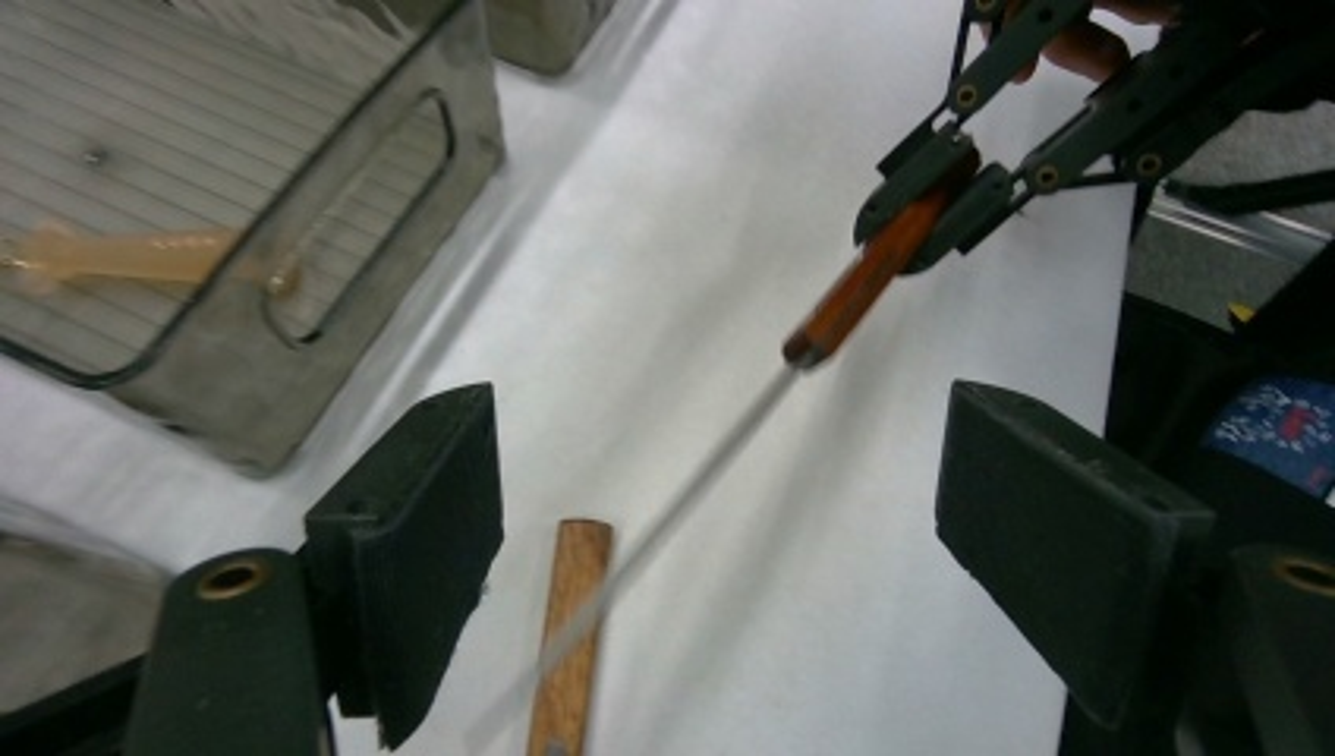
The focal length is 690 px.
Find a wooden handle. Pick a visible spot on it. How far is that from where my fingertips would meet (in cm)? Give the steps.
Where the fingertips would meet: pixel (725, 424), depth ~ 11.4 cm
Wooden handle: pixel (817, 338), depth ~ 18.1 cm
Forward = object depth - fingertip depth = 18.1 - 11.4 = 6.7 cm
Right of the fingertips ~ 3.0 cm
Down from the fingertips ~ -1.8 cm
Distance = sqrt(forward**2 + right**2 + down**2) = sqrt(6.7**2 + 3.0**2 + (-1.8)**2) = 7.6 cm
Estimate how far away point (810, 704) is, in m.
0.194
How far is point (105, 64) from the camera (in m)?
0.265
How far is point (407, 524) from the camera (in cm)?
6.9
